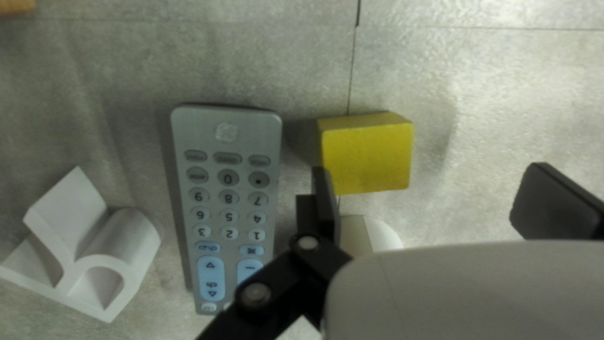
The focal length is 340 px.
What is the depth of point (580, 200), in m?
0.12
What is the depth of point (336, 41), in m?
0.16
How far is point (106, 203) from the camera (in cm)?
20.2
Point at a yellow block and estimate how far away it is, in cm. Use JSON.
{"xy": [368, 139], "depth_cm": 14.7}
